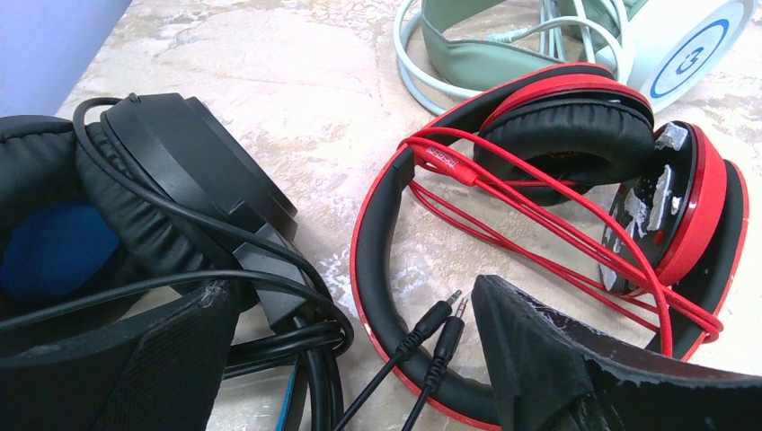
How far must I translate sideways so my jaws align with the red-and-black headphones?
A: 8.4 cm right B: 8.4 cm left

A

How far must I translate sideways so my jaws align with the mint headset located at (x=660, y=40)?
A: 15.9 cm right B: 15.9 cm left

A

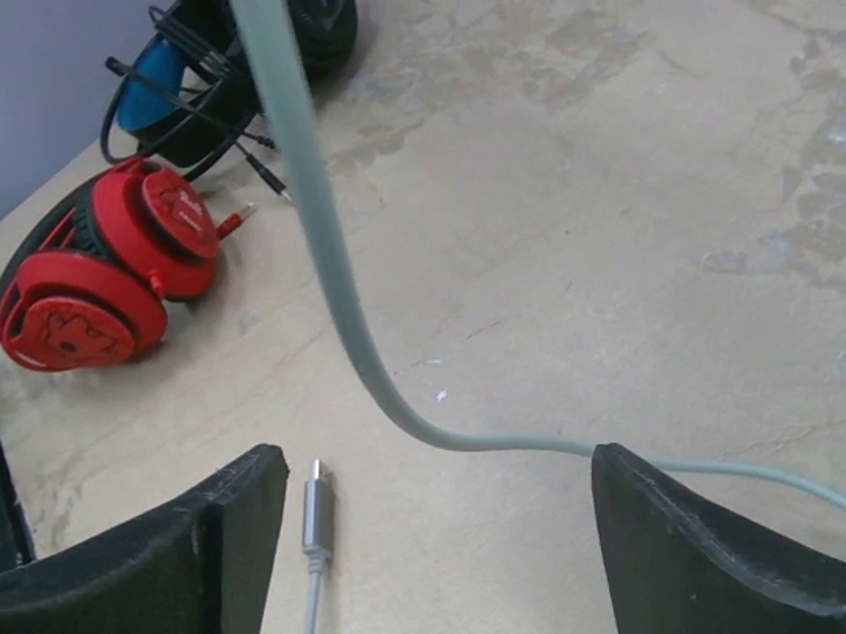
How far must I translate sideways so my jaws align with the red headset?
A: 18.4 cm right B: 18.4 cm left

B

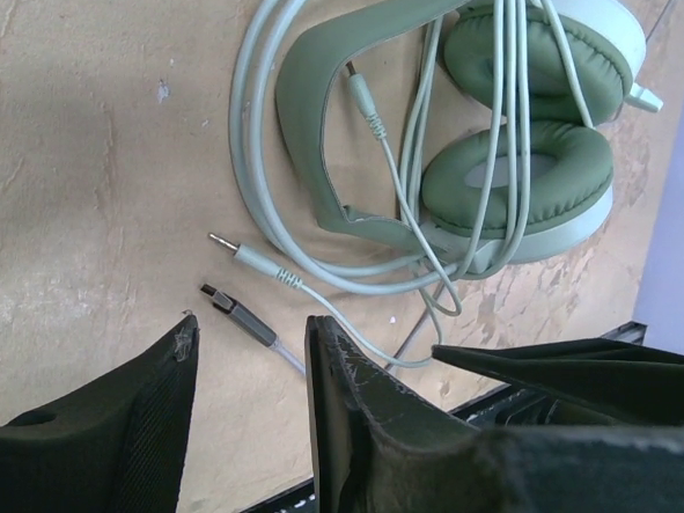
How far must I translate sideways so my jaws align with the mint headset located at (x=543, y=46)?
A: 13.1 cm right B: 13.1 cm left

A

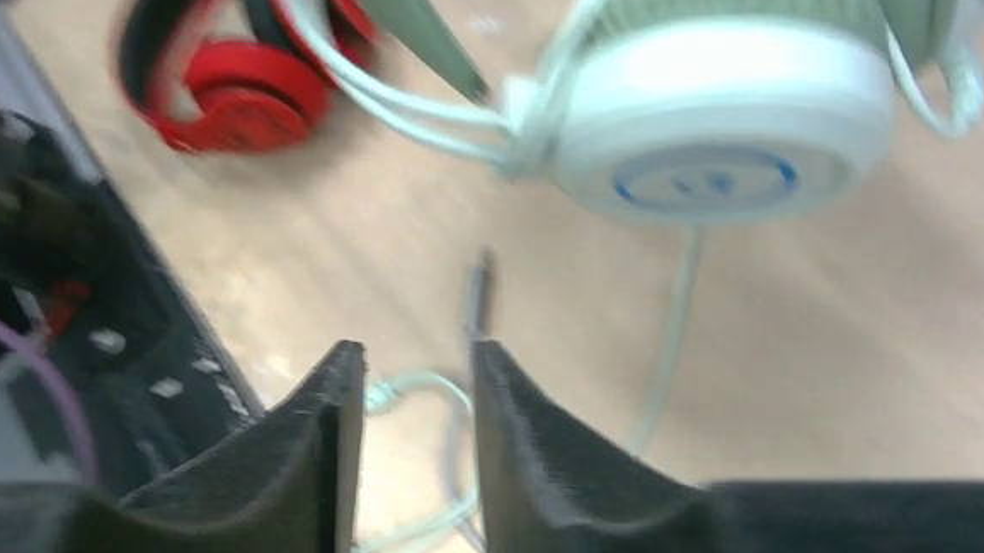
How far must I translate sideways so my jaws align with the red headset located at (x=259, y=84)?
A: 8.9 cm left B: 8.9 cm right

A

